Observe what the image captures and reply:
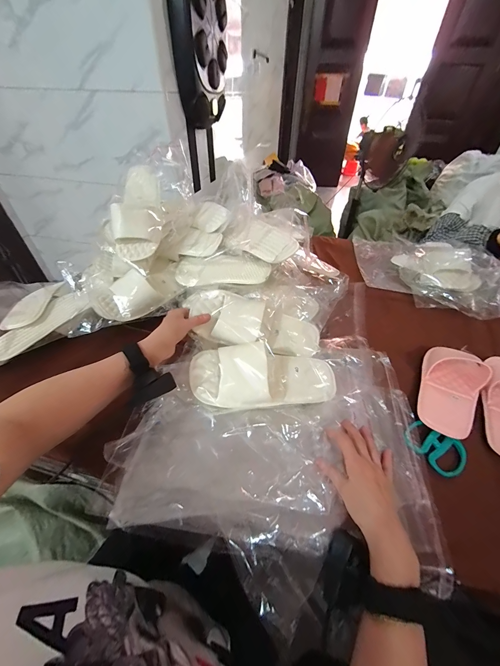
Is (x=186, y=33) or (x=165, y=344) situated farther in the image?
(x=186, y=33)

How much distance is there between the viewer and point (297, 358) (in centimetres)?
50.5

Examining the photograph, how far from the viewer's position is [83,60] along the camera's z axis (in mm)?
1130

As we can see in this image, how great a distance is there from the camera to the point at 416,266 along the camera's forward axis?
2.415 ft

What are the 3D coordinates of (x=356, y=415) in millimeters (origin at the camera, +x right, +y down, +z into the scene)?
(188, 146, 452)

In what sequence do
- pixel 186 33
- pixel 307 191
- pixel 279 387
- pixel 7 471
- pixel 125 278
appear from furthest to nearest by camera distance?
pixel 307 191 > pixel 186 33 > pixel 125 278 > pixel 279 387 > pixel 7 471

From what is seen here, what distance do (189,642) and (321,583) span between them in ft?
0.540

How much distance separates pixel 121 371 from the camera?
0.386m

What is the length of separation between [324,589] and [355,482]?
12.0 cm

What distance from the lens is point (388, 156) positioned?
2204mm

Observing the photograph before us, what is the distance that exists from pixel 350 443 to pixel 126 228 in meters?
0.619

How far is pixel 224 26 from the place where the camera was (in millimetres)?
1273

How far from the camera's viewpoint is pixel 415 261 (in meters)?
0.735

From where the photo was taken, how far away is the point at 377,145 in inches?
85.03

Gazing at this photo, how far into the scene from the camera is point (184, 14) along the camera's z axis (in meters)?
1.058

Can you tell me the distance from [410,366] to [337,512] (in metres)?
0.359

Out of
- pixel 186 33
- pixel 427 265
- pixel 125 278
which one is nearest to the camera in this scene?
pixel 125 278

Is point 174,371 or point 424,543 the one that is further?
point 174,371

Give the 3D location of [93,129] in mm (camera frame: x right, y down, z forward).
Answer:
(-797, -1037, 1304)

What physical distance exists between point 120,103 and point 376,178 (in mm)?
2064

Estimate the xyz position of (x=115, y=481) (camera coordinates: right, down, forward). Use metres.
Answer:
(-0.194, 0.215, 0.371)

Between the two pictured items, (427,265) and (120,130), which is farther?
(120,130)

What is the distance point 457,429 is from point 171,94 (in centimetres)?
160.4
